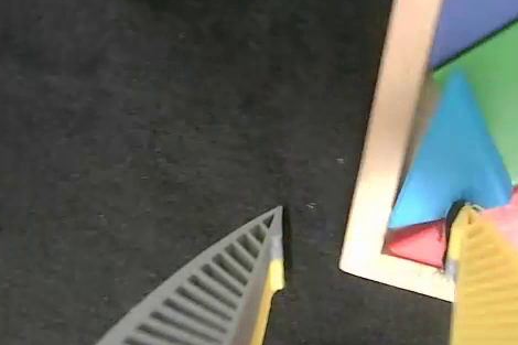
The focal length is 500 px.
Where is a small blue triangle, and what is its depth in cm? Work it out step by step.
Pixel: (453, 159)
Edges: (418, 145), (512, 183)
Apparent size = sqrt((512 - 418)^2 + (183 - 145)^2) = 101 px
Physical size: about 2.5 cm
Depth = focal length * physical size / apparent size = 500 * 2.5 / 101 = 12.4 cm
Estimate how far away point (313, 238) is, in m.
0.153
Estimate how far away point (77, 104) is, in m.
0.154
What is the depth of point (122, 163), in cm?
15.8
